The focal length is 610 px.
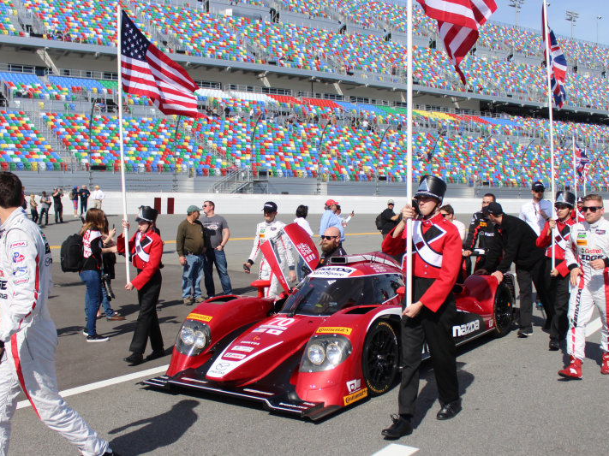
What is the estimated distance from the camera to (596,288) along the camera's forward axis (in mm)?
5721

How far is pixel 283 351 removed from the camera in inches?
202

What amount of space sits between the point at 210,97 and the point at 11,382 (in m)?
35.8

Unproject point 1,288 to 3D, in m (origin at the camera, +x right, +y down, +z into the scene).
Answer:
(-1.70, 0.34, 3.43)

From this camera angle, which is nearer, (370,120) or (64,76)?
(64,76)

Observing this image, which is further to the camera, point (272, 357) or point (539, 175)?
point (539, 175)

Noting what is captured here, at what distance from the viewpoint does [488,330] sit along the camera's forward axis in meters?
6.85

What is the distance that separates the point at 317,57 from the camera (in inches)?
1826

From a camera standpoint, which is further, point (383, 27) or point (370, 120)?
point (383, 27)

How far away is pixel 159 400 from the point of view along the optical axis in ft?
16.5

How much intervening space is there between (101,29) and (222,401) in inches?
1503

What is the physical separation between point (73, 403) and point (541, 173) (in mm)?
46100

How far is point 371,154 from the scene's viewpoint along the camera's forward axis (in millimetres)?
38088

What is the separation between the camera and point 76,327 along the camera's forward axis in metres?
8.20

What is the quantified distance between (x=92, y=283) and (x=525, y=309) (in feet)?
17.2

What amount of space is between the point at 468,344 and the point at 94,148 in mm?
25383

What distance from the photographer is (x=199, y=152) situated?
31802mm

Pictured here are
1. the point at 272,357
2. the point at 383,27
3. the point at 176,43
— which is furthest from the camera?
the point at 383,27

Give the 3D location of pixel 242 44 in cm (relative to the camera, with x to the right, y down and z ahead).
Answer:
(-444, -1327, 4398)

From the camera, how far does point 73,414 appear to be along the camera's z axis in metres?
3.58

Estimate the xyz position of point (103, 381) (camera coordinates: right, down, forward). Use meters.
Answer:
(-1.87, 1.43, 5.68)

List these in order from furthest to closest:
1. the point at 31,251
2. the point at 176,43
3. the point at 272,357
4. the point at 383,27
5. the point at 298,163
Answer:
the point at 383,27, the point at 176,43, the point at 298,163, the point at 272,357, the point at 31,251

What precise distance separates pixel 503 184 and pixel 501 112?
59.0ft
